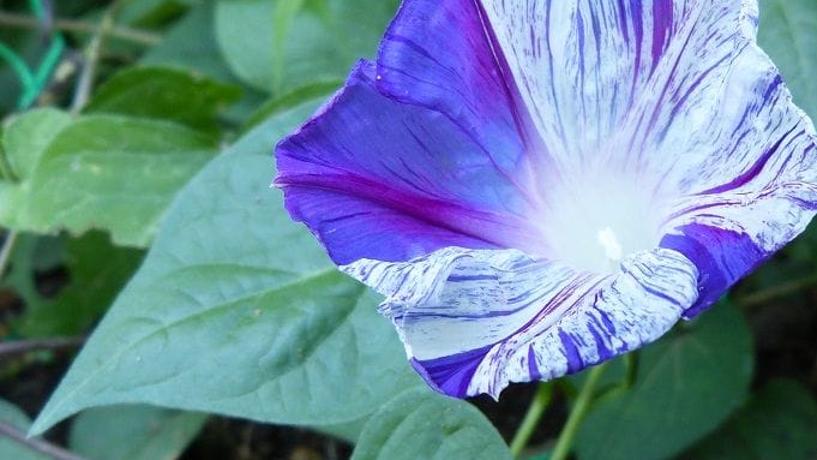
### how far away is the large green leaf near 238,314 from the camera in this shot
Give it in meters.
About 0.268 meters.

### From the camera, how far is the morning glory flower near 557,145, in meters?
About 0.256 meters.

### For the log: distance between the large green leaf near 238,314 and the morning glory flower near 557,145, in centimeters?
About 5.3 centimeters.

